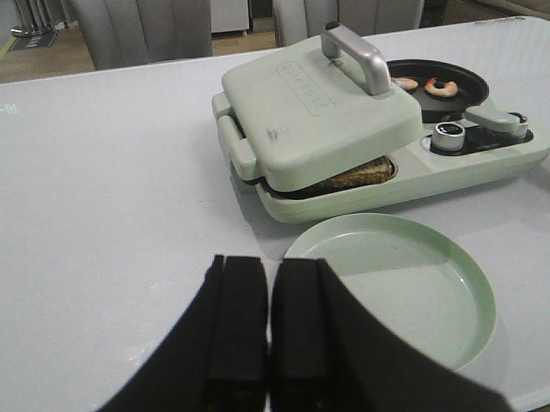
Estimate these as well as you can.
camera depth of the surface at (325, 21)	138.5 cm
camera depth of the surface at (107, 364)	34.5 cm
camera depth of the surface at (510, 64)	81.0 cm
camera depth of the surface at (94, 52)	151.5 cm
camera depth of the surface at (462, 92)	59.0 cm
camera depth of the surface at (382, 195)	43.9 cm
